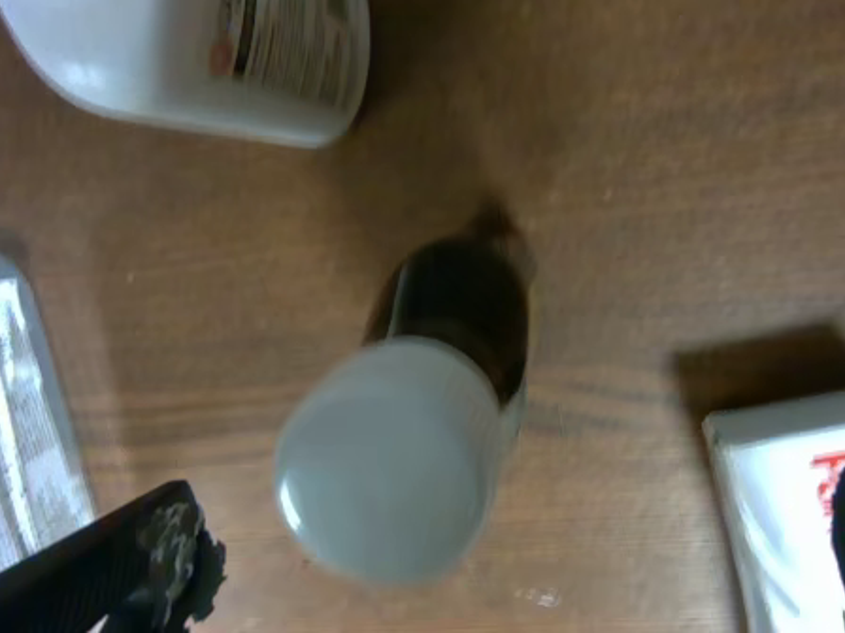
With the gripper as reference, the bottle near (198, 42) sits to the left.
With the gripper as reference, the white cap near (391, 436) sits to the left.
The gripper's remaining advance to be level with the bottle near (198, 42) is 3 centimetres.
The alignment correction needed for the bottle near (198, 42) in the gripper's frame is 5 centimetres left and 7 centimetres up.
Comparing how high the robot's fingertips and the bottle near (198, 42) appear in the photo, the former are lower.
